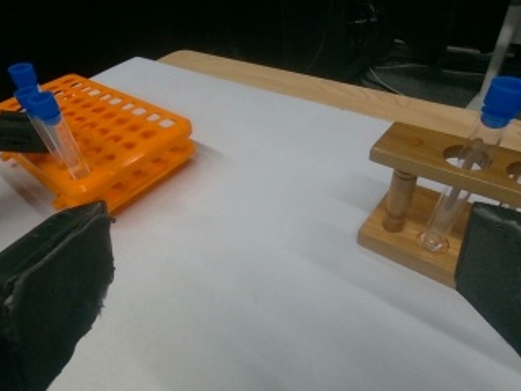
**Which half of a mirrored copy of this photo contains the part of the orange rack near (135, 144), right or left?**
right

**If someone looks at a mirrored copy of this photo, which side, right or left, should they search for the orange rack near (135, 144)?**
right

